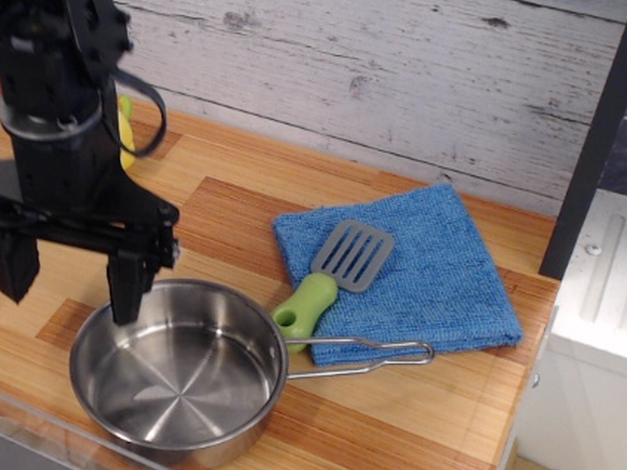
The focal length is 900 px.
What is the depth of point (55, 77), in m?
0.326
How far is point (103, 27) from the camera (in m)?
0.329
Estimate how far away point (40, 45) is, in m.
0.318
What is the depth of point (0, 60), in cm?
32.9
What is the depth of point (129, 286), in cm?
39.1
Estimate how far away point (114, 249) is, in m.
0.384
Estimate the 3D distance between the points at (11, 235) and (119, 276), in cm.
5.7
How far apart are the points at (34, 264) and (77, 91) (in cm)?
12.4
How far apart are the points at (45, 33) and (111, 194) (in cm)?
8.1
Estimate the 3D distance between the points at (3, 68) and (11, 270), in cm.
11.3
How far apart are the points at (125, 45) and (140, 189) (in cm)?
6.1
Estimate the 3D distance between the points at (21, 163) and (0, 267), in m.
0.066
